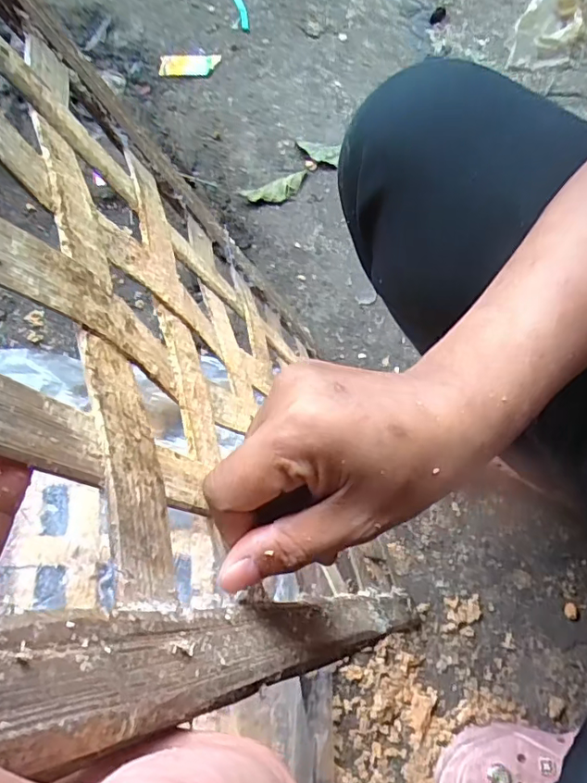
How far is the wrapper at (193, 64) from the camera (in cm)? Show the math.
Endpoints: (160, 62), (220, 62)
Physical size ≈ 9.9 cm
Apparent size = 220 − 160 = 60 px
Focal length ≈ 550 px
Distance = focal length × physical size / apparent size = 550 × 9.9 / 60 = 90.8 cm
